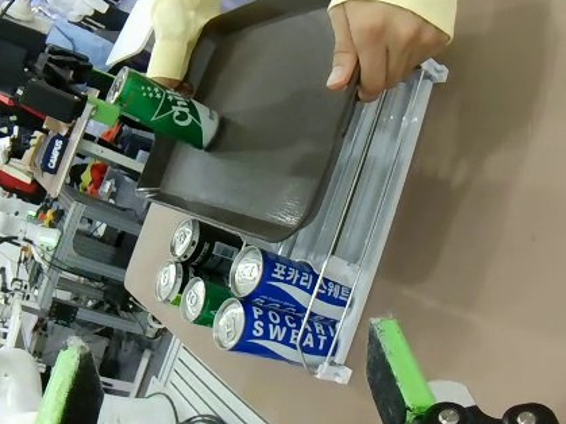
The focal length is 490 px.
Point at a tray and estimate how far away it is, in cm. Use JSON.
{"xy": [261, 60], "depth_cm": 58.6}
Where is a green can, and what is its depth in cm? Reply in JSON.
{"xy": [204, 296], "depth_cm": 52.5}
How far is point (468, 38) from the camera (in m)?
0.529
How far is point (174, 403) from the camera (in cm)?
102.9
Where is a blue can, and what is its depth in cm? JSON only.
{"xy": [270, 280], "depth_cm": 46.0}
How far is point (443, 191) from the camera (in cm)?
49.3
